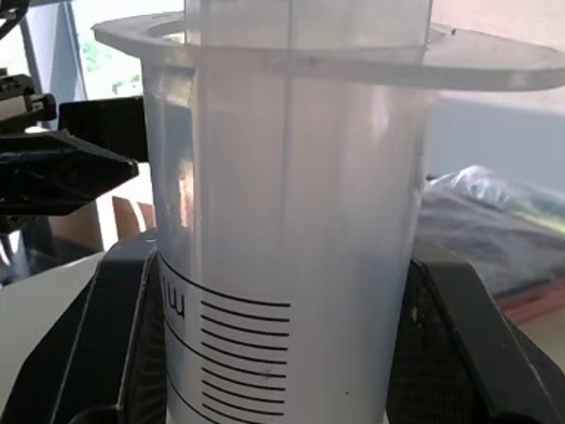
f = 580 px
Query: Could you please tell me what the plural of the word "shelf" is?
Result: The plural of "shelf" is "shelves".
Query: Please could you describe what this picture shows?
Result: A large translucent plastic syringe with black markings stands upright between dark gripper parts, with a blurry, bright room behind it.
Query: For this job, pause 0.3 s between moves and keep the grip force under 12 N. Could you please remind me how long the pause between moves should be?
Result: 0.3 s
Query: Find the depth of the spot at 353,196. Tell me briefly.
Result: I'd say 0.067 metres.
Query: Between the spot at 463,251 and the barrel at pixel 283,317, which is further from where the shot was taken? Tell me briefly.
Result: The spot at 463,251 sits farther back.
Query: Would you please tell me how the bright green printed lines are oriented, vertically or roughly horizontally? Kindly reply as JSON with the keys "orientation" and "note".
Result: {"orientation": "roughly horizontal", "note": "The printed lines are black, not bright green."}
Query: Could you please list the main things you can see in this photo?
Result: Large syringe, black gripper parts, clear plastic wrapping
